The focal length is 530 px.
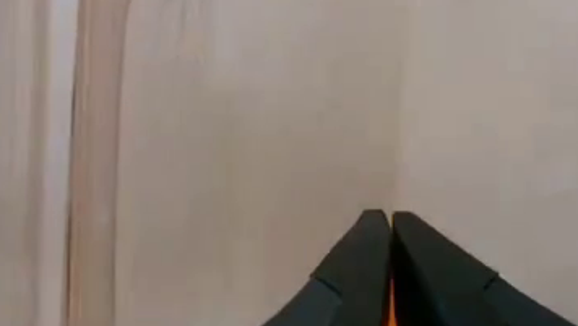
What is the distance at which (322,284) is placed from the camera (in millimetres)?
72

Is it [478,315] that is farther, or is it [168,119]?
[168,119]

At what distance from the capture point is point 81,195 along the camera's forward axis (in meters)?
0.145

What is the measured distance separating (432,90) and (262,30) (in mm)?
53

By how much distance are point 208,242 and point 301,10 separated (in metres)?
0.070

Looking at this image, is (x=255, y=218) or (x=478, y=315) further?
(x=255, y=218)

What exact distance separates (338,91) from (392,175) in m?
0.029

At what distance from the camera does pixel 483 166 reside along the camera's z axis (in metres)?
0.155

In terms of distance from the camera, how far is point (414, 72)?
0.153 m

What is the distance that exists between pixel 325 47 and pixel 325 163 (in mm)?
33

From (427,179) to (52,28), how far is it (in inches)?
4.38

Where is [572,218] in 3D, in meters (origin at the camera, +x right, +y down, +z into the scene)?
(0.090, 0.018, 0.158)

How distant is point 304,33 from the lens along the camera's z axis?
0.491 ft

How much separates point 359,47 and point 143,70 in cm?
6.0

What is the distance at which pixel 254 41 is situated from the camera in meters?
0.149

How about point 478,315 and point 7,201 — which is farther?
point 7,201

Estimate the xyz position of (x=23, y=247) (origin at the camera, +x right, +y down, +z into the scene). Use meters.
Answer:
(-0.068, 0.022, 0.144)

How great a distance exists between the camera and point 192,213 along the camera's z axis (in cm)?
14.8

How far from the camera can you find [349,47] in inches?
5.94

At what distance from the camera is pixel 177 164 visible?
0.483 ft

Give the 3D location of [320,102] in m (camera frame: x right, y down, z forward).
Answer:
(0.009, -0.017, 0.150)
